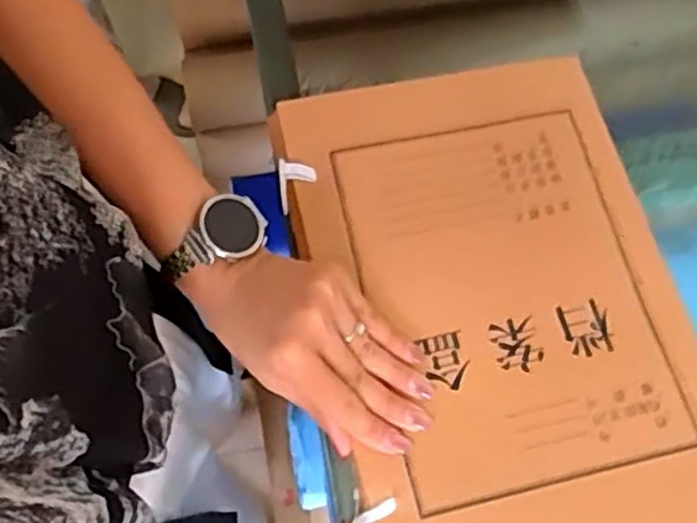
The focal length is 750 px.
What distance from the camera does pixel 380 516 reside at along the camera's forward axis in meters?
0.42

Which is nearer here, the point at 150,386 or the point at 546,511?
the point at 150,386

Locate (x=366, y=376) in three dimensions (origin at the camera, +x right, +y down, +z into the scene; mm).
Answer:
(10, 66, 433)

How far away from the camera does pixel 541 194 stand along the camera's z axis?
0.48m

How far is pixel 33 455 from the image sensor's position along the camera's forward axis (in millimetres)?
278

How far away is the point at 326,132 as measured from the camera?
47.4 cm

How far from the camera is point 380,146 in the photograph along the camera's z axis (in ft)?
1.55

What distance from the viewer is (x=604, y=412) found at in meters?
0.44

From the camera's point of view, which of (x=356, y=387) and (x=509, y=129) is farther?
(x=509, y=129)

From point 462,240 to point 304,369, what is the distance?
0.14 metres

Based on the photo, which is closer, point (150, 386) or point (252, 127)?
point (150, 386)

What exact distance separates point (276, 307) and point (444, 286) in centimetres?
11.4

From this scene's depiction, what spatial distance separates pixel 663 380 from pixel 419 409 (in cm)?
14.5

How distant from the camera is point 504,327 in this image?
18.07 inches

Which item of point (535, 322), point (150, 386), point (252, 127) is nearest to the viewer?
point (150, 386)

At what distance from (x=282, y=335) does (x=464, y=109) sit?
0.20 metres

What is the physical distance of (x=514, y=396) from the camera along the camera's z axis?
1.466ft

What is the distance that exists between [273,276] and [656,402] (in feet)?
0.77

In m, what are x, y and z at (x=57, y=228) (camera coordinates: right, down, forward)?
(-0.123, -0.014, 0.313)

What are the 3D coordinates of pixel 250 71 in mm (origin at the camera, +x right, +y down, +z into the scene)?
(-113, -220, 847)

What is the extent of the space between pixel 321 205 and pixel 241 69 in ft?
1.44

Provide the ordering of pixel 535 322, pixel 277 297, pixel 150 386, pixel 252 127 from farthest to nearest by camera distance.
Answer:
pixel 252 127 > pixel 535 322 > pixel 277 297 > pixel 150 386

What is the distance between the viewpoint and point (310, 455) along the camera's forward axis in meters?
0.73
